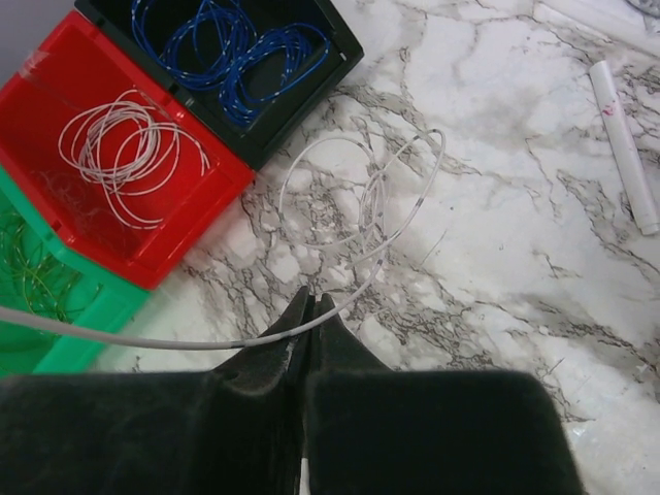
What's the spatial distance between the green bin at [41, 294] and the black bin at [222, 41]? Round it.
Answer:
Best guess: 11 inches.
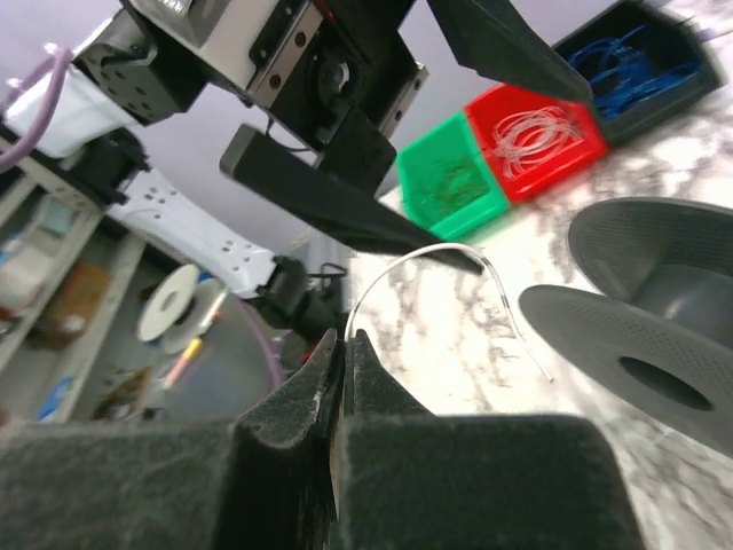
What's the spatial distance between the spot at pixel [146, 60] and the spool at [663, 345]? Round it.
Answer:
Best guess: 12 inches.
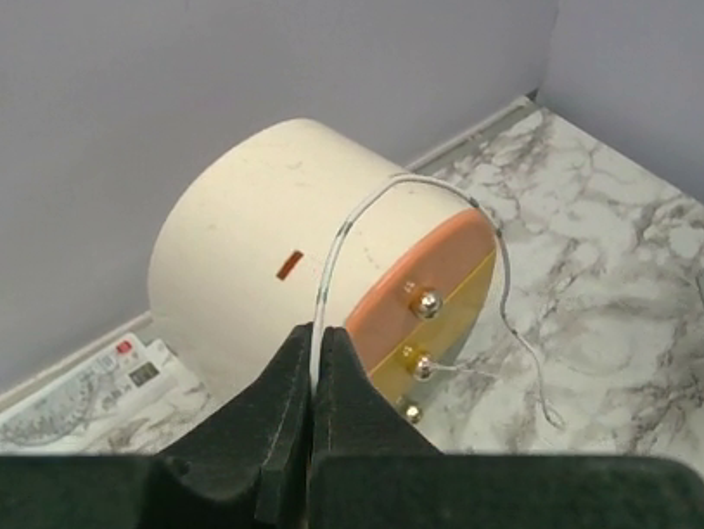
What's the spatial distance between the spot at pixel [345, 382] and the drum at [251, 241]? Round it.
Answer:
Best guess: 14 inches.
